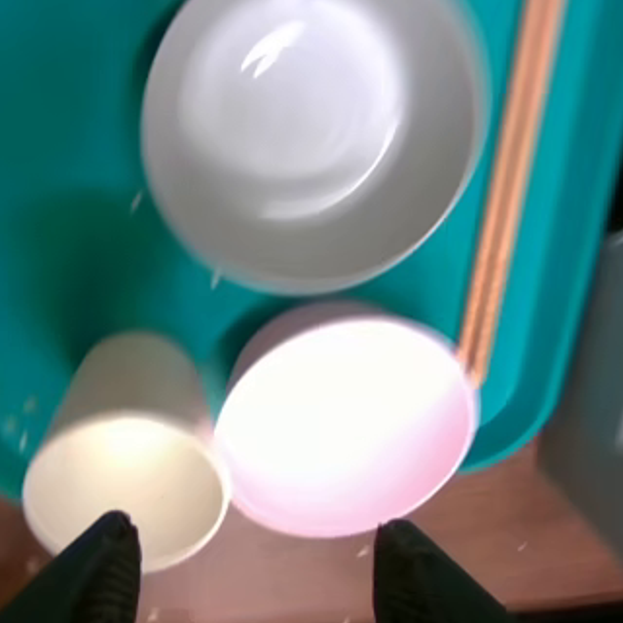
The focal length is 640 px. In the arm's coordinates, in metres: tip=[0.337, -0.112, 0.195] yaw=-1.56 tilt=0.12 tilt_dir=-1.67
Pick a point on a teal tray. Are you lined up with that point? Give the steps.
Teal tray: at (69, 271)
Where the gripper would land: (207, 210)
Error right in the picture ≈ -0.061 m
Error up in the picture ≈ -0.035 m
Picture right, in the arm's axes = (cos(yaw), sin(yaw)) = (cos(-1.56), sin(-1.56)) = (0.011, -1.000)
Picture up, in the arm's axes = (-sin(yaw), cos(yaw)) = (1.000, 0.011)
Move = error right × picture right + error up × picture up = -0.061 × (0.011, -1.000) + (-0.035) × (1.000, 0.011) = (-0.036, 0.061) m
New position = tip + move = (0.337, -0.112) + (-0.036, 0.061) = (0.301, -0.051) m
Distance to move = √((-0.036)² + 0.061²) = 0.071 m
Lined up (within 0.02 m)? 0.071 ≥ 0.02, so no
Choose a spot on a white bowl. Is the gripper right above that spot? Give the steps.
White bowl: at (316, 123)
Where the gripper would land: (207, 210)
Error right in the picture ≈ 0.046 m
Error up in the picture ≈ 0.029 m
Picture right, in the arm's axes = (cos(yaw), sin(yaw)) = (cos(-1.56), sin(-1.56)) = (0.011, -1.000)
Picture up, in the arm's axes = (-sin(yaw), cos(yaw)) = (1.000, 0.011)
Move = error right × picture right + error up × picture up = 0.046 × (0.011, -1.000) + 0.029 × (1.000, 0.011) = (0.030, -0.046) m
New position = tip + move = (0.337, -0.112) + (0.030, -0.046) = (0.367, -0.158) m
Distance to move = √(0.030² + (-0.046)²) = 0.055 m
Lined up (within 0.02 m)? 0.055 ≥ 0.02, so no
